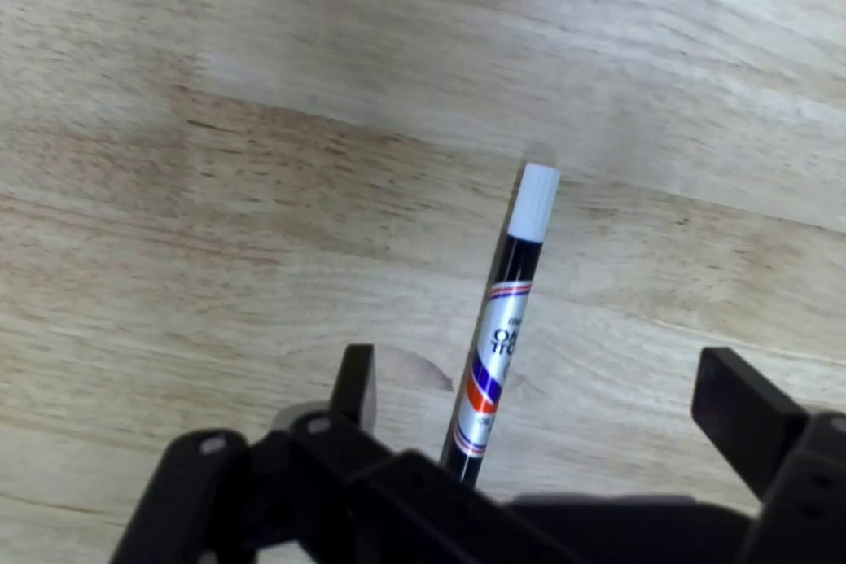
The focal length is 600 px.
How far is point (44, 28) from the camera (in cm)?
22.8
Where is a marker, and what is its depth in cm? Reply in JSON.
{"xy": [537, 190], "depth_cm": 22.7}
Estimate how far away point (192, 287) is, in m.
0.25
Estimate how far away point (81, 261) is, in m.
0.25
